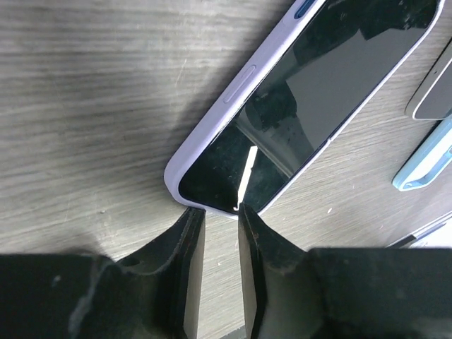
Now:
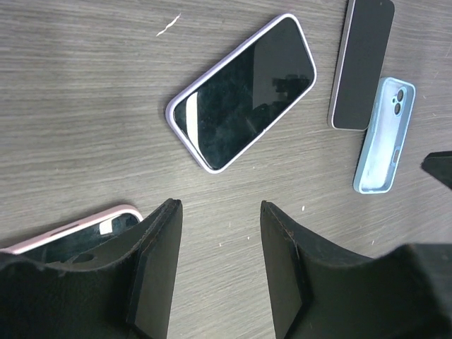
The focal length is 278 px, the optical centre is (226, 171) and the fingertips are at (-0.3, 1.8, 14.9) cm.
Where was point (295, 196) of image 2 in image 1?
[326, 200]
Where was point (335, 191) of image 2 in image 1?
[372, 188]
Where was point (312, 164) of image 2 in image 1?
[361, 162]
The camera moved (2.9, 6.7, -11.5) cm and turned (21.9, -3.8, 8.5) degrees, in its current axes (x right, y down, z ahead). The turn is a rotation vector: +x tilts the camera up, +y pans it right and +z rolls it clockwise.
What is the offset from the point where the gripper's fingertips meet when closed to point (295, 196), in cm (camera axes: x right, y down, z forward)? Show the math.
Match in image 1: (326, 200)
Lens distortion: small
Without the rotation = (326, 200) rotated by (-21.9, 3.8, -8.5) degrees = (373, 300)
Disparity in y = 300 − 196 = 104 px
Pixels from centre = 300 − 171 = 129 px
Depth = (focal length × move down − pixels from centre × move ahead) ÷ disparity = (278 × 6.7 − 129 × (-11.5)) ÷ 104 = (1862.6 − (-1483.5)) ÷ 104 = 3346.1 ÷ 104 = 32.2 cm
Right of the camera = (x − centre x) × depth ÷ focal length = (295 − 226) × 32.2 ÷ 278 = 8.0 cm
Down from the camera = (y − centre y) × depth ÷ focal length = (196 − 171) × 32.2 ÷ 278 = 2.9 cm
From the fingertips = (right, down, depth) − fingertips = (8.0, 2.9, 32.2) − (-0.3, 1.8, 14.9) = (8.3, 1.1, 17.3) cm
Between the fingers? no
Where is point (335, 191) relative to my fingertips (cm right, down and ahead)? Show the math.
Match in image 1: (372, 188)
Lens distortion: small
Without the rotation = (372, 188) rotated by (-21.9, 3.8, -8.5) degrees = (421, 278)
Disparity in y = 278 − 191 = 87 px
Pixels from centre = 278 − 171 = 107 px
Depth = (focal length × move down − pixels from centre × move ahead) ÷ disparity = (278 × 6.7 − 107 × (-11.5)) ÷ 87 = (1862.6 − (-1230.5)) ÷ 87 = 3093.1 ÷ 87 = 35.6 cm
Right of the camera ≈ 14.0 cm
Down from the camera ≈ 2.7 cm
From the fingertips = (right, down, depth) − fingertips = (14.0, 2.7, 35.6) − (-0.3, 1.8, 14.9) = (14.3, 0.9, 20.7) cm
Between the fingers? no
